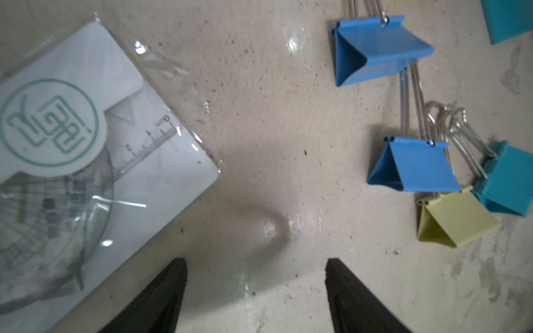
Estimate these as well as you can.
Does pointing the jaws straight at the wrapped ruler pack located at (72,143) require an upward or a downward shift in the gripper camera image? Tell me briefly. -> That's a move up.
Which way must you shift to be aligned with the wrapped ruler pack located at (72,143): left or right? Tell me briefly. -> For the wrapped ruler pack located at (72,143), it's left.
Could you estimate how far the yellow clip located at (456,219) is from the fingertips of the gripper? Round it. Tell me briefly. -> The yellow clip located at (456,219) is 6 inches away.
